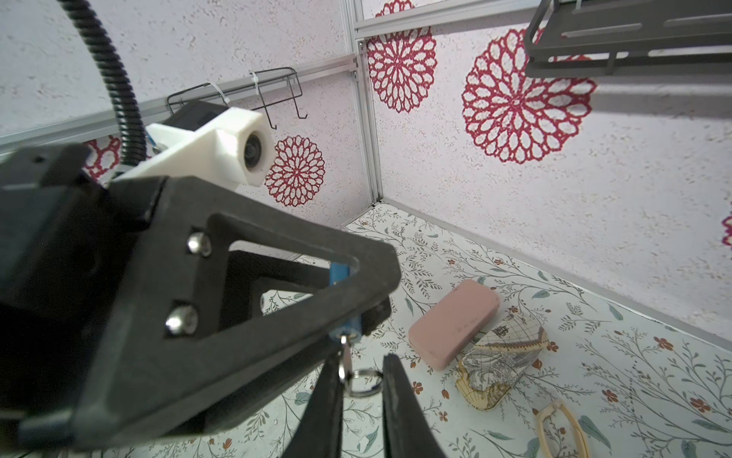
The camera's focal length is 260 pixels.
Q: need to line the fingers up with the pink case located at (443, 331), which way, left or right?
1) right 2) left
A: 1) right
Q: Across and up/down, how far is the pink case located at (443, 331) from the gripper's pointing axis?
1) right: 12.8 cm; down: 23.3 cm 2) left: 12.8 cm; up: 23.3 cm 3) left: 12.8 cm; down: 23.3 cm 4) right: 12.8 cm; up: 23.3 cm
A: 1) right: 12.8 cm; down: 23.3 cm
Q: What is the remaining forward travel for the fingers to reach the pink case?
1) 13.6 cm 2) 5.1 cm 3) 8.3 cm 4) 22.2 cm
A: 4) 22.2 cm
